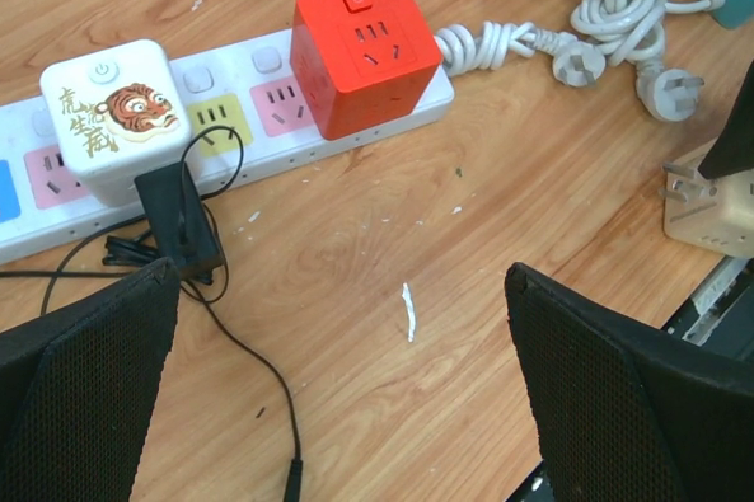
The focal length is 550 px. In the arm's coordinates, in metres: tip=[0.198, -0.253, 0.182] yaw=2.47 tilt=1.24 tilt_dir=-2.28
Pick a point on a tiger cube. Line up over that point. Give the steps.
Tiger cube: pixel (120, 121)
Going straight down, the gripper lands at: (302, 344)
Gap right in the image ≈ -0.090 m
Gap up in the image ≈ 0.081 m
Image right, in the arm's axes = (cos(yaw), sin(yaw)) = (cos(2.47), sin(2.47)) = (-0.783, 0.622)
Image up, in the arm's axes = (-sin(yaw), cos(yaw)) = (-0.622, -0.783)
Move = gap right × image right + gap up × image up = -0.090 × (-0.783, 0.622) + 0.081 × (-0.622, -0.783) = (0.020, -0.119) m
Goal = tip + move = (0.198, -0.253) + (0.020, -0.119) = (0.218, -0.372) m
Distance to move = √(0.020² + (-0.119)²) = 0.121 m
Lined up to begin with (within 0.02 m)? 0.121 ≥ 0.02, so no
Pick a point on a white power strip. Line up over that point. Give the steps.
White power strip: pixel (235, 83)
Going straight down, the gripper lands at: (302, 344)
Gap right in the image ≈ -0.048 m
Gap up in the image ≈ 0.141 m
Image right, in the arm's axes = (cos(yaw), sin(yaw)) = (cos(2.47), sin(2.47)) = (-0.783, 0.622)
Image up, in the arm's axes = (-sin(yaw), cos(yaw)) = (-0.622, -0.783)
Move = gap right × image right + gap up × image up = -0.048 × (-0.783, 0.622) + 0.141 × (-0.622, -0.783) = (-0.050, -0.140) m
Goal = tip + move = (0.198, -0.253) + (-0.050, -0.140) = (0.148, -0.393) m
Distance to move = √((-0.050)² + (-0.140)²) = 0.149 m
Lined up to begin with (within 0.02 m)? 0.149 ≥ 0.02, so no
